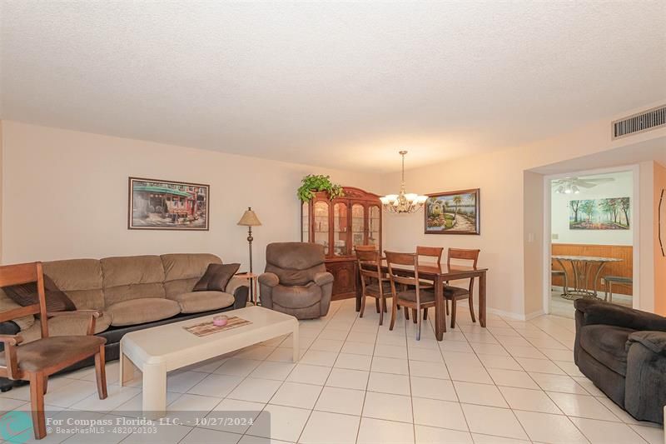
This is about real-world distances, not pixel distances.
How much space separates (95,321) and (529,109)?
4.10m

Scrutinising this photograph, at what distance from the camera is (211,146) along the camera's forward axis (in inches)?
164

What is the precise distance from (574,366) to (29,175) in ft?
18.5

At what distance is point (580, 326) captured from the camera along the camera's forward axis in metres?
2.53

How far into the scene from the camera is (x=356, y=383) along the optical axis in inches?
93.9

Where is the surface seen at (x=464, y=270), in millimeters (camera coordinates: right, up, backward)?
(1574, -580, -3674)

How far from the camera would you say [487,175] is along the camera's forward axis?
4500 mm

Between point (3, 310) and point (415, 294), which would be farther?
point (415, 294)

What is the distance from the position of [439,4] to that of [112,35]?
1823 mm

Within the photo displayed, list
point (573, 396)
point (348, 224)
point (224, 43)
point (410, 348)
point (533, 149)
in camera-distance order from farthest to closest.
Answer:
point (348, 224) > point (533, 149) > point (410, 348) > point (573, 396) > point (224, 43)

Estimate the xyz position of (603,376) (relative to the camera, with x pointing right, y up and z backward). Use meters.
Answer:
(1.89, -1.08, -2.13)

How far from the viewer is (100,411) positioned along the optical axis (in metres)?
2.03

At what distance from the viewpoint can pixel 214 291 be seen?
3621 mm

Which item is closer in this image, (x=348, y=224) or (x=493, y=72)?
(x=493, y=72)

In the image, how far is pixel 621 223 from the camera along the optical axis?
5516 millimetres

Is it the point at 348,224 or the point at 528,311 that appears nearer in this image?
the point at 528,311

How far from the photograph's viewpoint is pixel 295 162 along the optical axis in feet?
16.9

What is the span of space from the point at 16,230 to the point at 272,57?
3.32 meters

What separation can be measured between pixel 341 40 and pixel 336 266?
3850mm

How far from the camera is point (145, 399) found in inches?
76.6

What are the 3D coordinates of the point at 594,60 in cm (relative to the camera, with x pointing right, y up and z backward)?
(172, 106, -201)

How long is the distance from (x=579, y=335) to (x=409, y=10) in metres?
2.75

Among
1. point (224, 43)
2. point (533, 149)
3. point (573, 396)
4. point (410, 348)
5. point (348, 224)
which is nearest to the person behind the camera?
point (224, 43)
